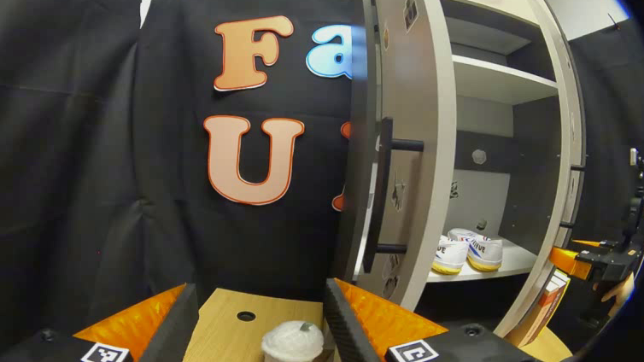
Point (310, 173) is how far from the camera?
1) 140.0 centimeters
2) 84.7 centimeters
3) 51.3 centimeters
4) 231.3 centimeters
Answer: 2
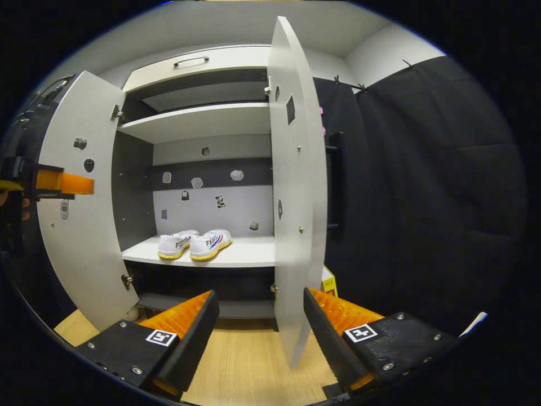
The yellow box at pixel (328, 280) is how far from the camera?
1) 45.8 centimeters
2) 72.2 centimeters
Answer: 1
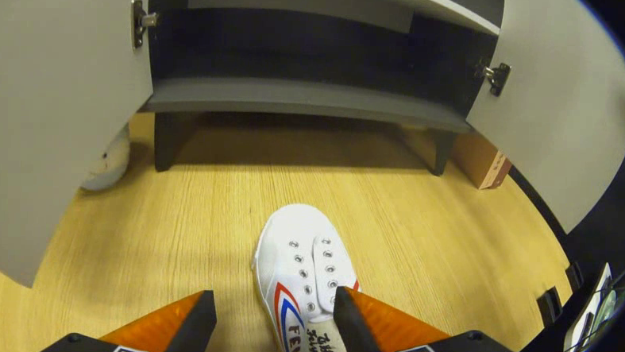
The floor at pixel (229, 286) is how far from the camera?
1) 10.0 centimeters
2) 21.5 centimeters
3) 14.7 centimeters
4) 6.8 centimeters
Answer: 2
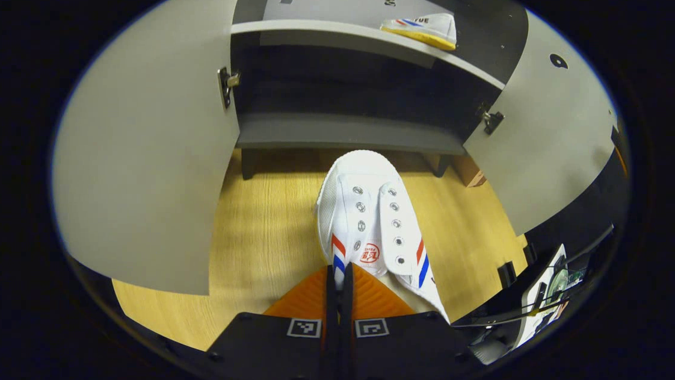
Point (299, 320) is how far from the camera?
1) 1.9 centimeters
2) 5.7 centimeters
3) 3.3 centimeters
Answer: 2
